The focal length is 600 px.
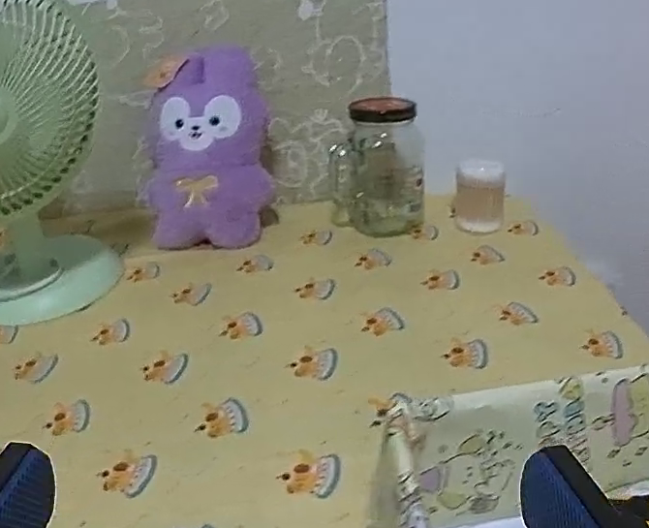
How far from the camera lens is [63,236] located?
641 millimetres

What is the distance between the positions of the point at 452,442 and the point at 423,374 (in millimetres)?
169

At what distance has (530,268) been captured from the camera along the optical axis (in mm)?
563

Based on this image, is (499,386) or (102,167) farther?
(102,167)

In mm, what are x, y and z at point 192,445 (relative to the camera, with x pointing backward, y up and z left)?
(-373, -119, 86)

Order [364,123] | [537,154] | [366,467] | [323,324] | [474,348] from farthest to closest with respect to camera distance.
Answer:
[537,154] > [364,123] > [323,324] > [474,348] > [366,467]

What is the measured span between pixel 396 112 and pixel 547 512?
1.746 ft

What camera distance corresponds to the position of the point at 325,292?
0.545 m

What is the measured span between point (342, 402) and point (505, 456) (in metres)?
0.161

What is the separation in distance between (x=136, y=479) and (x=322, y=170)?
0.473 meters

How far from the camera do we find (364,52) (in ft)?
2.200

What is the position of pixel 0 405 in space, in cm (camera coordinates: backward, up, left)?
(-40.6, -10.9, 25.1)

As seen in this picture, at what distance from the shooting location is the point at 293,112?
696 millimetres

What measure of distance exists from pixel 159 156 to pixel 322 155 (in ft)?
0.659

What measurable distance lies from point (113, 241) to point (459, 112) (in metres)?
0.444

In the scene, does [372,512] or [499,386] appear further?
[499,386]

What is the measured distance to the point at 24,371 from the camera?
1.469 feet

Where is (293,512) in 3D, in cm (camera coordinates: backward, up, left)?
(-32.0, -14.1, 1.6)

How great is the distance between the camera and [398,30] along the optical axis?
66.0 cm

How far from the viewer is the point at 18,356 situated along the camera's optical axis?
0.467 m

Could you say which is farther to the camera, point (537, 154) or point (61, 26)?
point (537, 154)

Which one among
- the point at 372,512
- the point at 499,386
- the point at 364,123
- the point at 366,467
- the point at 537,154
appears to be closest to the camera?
the point at 372,512

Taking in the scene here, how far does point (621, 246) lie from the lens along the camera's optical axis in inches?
31.69
